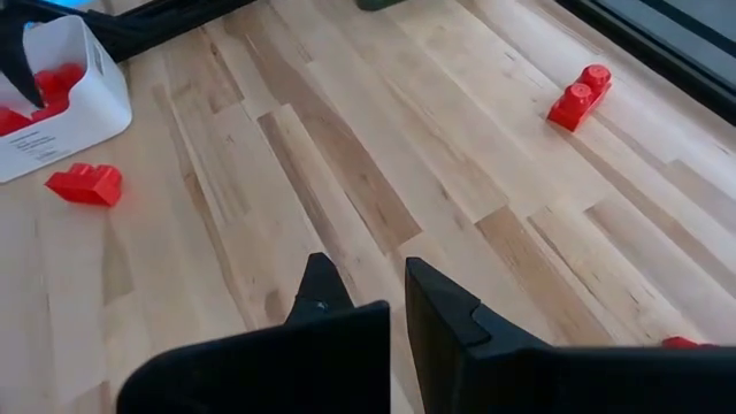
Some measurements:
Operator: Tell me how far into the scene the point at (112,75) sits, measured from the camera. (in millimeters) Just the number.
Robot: 459
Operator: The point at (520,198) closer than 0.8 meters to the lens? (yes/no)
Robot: Yes
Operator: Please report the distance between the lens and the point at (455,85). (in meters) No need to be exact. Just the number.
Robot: 0.44
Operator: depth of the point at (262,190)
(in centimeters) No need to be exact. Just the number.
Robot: 40
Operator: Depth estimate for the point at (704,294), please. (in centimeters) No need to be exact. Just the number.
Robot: 30
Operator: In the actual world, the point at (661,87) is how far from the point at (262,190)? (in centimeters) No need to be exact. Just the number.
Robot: 44
